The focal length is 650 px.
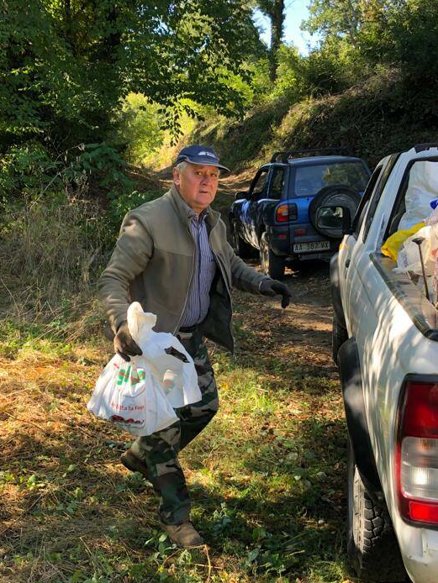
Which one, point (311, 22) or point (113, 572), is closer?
point (113, 572)

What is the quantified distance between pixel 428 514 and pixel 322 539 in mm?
1555

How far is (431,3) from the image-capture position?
15.2 metres

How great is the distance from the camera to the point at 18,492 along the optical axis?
12.3ft

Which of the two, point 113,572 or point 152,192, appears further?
point 152,192

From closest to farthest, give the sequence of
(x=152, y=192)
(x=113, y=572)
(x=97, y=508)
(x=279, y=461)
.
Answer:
(x=113, y=572) → (x=97, y=508) → (x=279, y=461) → (x=152, y=192)

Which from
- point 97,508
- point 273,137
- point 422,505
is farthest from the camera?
point 273,137

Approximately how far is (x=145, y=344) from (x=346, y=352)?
115 cm

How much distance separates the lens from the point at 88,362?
5832 mm

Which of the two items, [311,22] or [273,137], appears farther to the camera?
[311,22]

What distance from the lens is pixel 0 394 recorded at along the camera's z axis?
492 cm

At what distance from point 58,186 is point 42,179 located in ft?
0.87

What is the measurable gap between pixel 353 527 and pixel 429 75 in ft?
46.7

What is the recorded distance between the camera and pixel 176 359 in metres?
3.01

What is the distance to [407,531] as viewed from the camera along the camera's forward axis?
2110 mm

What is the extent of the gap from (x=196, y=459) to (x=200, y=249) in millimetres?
1653

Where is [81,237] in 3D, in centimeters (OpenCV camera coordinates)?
(-181, -71, 843)

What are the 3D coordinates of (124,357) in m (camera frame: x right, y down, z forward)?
(-0.44, 0.31, 2.98)

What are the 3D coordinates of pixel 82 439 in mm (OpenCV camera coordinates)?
(-959, 1045, 4492)

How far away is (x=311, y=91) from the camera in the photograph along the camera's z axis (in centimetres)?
2111

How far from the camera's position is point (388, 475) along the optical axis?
227 cm

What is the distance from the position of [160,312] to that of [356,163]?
289 inches

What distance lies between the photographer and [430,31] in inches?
575
